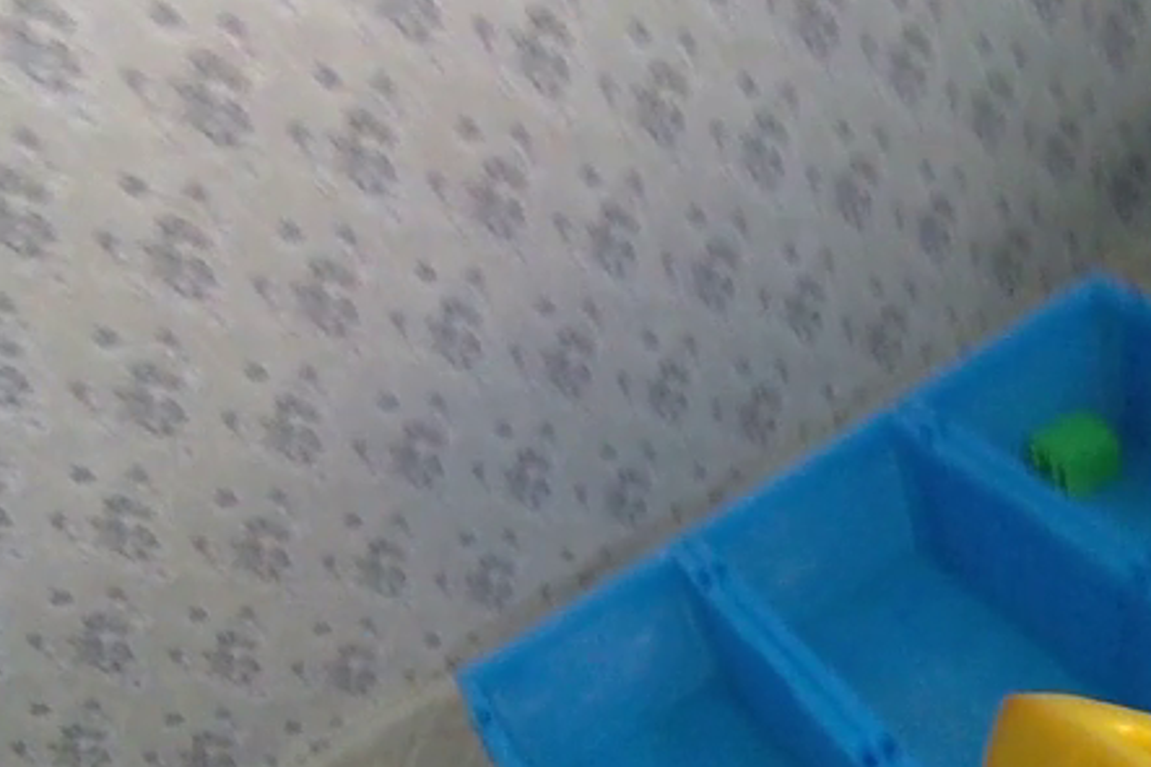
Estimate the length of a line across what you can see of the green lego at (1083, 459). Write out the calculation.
Real size ≈ 5.1 cm
Edge pixels: (1048, 424), (1109, 484)
Apparent size = √((1109 - 1048)² + (484 - 424)²) = 86 px
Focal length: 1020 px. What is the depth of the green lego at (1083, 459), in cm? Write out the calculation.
Depth = focal length × real size / apparent size = 1020 × 5.1 / 86 = 60.5 cm
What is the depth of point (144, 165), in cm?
52.9
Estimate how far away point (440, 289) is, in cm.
61.9
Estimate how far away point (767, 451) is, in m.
0.773
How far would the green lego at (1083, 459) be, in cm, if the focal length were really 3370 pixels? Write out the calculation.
Depth = focal length × real size / apparent size = 3370 × 5.1 / 86 = 199.8 cm
